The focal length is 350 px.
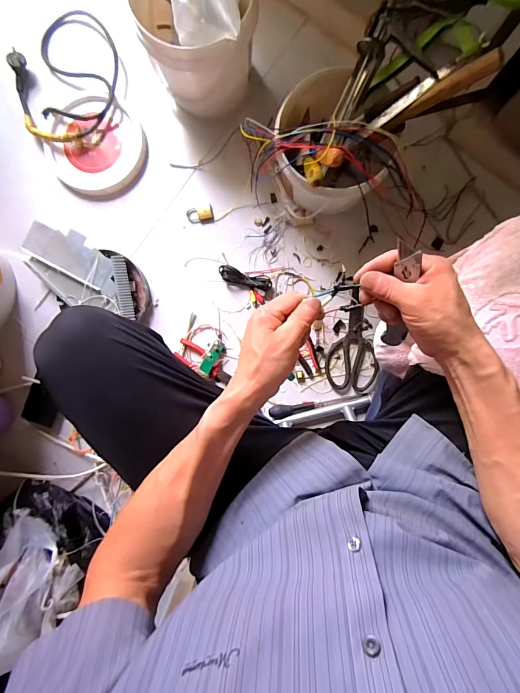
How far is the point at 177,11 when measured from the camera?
0.577m

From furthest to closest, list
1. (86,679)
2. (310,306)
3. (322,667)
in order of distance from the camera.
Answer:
(310,306) > (86,679) > (322,667)

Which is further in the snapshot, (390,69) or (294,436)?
(390,69)

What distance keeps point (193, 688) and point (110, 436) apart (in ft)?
0.883

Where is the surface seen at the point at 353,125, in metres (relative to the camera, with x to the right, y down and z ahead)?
(0.169, -0.400, 0.636)

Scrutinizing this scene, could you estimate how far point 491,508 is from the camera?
35.2cm

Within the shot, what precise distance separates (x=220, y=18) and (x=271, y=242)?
1.269 ft

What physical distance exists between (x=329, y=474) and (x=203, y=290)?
0.549 metres

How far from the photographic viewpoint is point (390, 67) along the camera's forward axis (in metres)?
0.627

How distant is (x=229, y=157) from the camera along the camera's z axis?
31.42 inches

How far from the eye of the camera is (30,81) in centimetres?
82.7

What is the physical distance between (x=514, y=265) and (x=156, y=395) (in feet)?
1.401

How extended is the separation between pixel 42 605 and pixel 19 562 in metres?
0.088

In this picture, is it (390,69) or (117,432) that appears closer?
(117,432)

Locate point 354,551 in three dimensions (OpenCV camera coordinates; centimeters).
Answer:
(7.6, 16.5, 28.3)

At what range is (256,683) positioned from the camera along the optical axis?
20.2 centimetres

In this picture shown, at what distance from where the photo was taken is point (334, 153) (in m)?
0.591

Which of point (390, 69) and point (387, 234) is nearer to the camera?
point (390, 69)

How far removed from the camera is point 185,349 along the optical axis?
80.5cm

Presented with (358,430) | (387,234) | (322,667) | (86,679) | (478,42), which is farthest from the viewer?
(387,234)

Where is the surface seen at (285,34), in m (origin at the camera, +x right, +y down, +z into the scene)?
(0.058, -0.719, 0.810)

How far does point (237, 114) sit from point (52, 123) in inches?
16.66

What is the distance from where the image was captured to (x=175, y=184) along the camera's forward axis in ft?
2.668
